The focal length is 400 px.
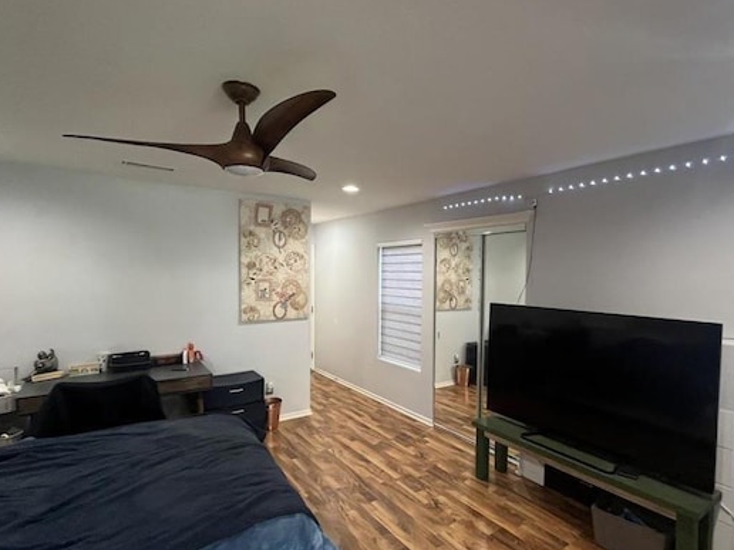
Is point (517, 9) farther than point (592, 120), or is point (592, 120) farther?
point (592, 120)

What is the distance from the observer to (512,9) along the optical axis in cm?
128

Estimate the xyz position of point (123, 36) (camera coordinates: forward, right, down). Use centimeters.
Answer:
(159, -88, -87)

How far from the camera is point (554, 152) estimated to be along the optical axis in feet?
8.90

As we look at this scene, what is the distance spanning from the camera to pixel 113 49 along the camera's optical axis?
1686 millimetres

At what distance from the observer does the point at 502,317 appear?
3180 millimetres

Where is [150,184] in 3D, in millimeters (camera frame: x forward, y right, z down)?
(4140, -2081, -874)

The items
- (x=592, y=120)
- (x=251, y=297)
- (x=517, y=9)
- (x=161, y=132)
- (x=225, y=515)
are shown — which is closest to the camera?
(x=517, y=9)

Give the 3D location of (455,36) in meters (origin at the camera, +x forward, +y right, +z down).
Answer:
(1.45, 0.33, -0.86)

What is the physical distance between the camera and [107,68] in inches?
72.9

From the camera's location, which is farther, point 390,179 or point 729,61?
point 390,179

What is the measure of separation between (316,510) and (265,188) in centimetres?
305

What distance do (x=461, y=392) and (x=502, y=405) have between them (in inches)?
54.7

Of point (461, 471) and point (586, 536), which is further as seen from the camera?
point (461, 471)

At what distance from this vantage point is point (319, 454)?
380 cm

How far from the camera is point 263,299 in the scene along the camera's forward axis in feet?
15.2

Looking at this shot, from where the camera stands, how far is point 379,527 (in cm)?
264

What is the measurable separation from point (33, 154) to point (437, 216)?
3513 mm

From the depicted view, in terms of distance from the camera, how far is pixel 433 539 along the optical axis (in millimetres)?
2498

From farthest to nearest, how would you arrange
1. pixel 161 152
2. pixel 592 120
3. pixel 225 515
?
pixel 161 152 > pixel 592 120 > pixel 225 515

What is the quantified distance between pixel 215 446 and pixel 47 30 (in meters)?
2.00

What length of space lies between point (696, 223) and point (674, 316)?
1.96ft

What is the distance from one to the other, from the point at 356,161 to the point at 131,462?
2344 mm
